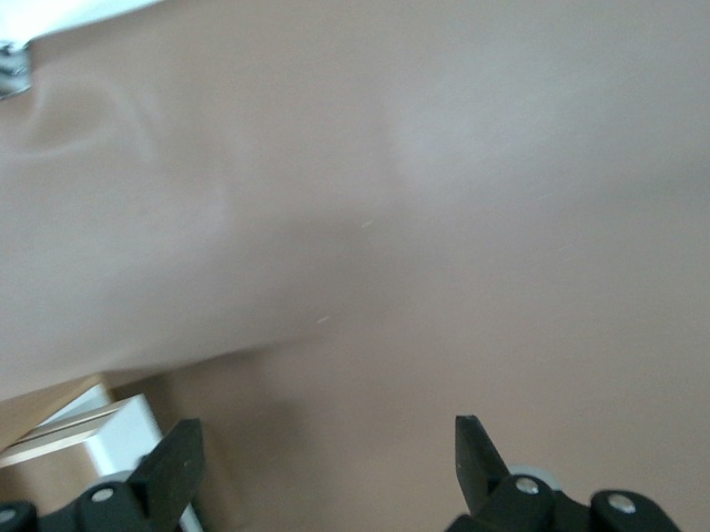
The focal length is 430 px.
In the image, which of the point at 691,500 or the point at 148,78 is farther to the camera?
the point at 691,500

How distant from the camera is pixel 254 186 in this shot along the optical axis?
1.781 feet

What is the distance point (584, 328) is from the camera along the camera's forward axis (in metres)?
0.551

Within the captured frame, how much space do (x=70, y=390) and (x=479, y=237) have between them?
0.552 m

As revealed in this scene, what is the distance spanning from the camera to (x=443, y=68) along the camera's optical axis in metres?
0.502

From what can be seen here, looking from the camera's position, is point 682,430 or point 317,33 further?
point 682,430

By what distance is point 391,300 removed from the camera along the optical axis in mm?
560

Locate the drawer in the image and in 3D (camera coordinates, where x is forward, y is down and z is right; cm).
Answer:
(117, 438), at (42.2, 17.0, -23.9)

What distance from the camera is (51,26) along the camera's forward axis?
51.1cm

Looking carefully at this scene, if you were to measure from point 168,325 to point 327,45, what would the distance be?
41.6 cm

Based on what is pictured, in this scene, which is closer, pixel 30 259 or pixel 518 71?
pixel 518 71

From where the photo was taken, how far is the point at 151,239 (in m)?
0.563

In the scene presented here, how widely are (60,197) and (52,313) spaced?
16.2 cm

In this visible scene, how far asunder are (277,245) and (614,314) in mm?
440

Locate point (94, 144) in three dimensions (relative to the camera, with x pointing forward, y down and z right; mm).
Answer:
(543, -157, -336)

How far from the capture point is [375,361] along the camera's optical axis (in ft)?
1.894

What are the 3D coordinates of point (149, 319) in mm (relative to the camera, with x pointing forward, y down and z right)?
(584, 71, -285)

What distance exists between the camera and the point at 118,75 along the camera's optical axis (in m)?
0.525
